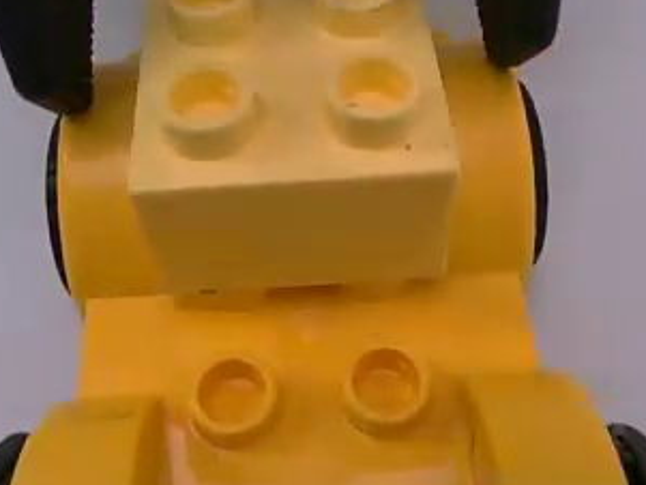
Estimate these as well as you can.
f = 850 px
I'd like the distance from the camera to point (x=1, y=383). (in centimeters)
Around 11.7 cm.
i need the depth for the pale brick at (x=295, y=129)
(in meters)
Roughly 0.085 m from the viewpoint.
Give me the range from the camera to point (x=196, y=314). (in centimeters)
Its depth is about 9.9 cm.
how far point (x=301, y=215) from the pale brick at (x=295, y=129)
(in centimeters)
I'd say 0.9 cm.
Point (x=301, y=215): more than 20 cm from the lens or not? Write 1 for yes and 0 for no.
0
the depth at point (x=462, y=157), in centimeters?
The depth is 9.9 cm.
